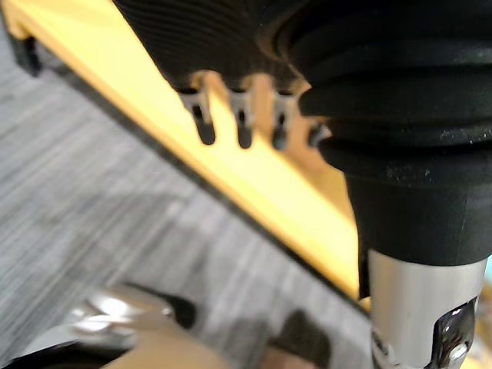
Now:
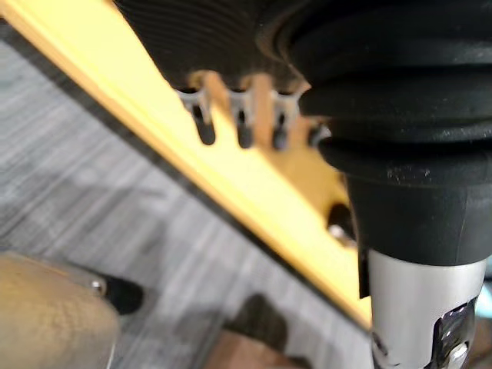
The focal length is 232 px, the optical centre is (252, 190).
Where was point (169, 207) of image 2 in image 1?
[212, 226]
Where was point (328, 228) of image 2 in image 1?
hidden
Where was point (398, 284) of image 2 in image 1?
on the gripper
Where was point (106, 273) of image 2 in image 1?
[163, 292]
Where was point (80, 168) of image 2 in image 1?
[139, 196]
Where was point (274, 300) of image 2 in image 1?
[315, 317]
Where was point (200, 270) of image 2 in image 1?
[244, 287]
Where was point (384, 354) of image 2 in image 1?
on the gripper
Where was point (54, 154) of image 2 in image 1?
[118, 186]
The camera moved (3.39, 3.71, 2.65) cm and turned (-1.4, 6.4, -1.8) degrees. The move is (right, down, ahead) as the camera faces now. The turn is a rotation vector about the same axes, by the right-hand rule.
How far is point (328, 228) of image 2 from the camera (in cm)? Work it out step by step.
Same point in image 1: hidden, so can't triangulate
Depth ~ 60.6 cm
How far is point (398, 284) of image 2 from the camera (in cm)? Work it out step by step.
Same point in image 1: it moves with the camera, so can't triangulate
Depth ~ 6.2 cm
